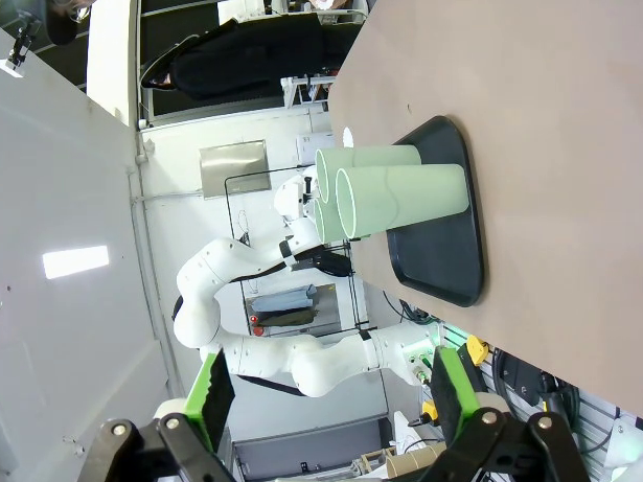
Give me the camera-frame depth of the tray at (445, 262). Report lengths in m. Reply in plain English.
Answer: Maybe 0.55 metres.
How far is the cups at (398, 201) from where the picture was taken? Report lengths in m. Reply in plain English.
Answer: 0.43 metres from the camera.
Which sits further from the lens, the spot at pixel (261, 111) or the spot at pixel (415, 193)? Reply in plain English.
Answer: It's the spot at pixel (261, 111).
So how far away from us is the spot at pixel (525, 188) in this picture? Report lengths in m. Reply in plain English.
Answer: Roughly 0.35 metres.
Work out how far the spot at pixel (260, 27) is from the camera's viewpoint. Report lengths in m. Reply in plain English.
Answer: It's 2.10 metres away.
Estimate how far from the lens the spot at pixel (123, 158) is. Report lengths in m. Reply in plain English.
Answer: Close to 3.80 metres.
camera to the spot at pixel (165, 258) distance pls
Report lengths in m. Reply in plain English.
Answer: It's about 4.21 metres away.
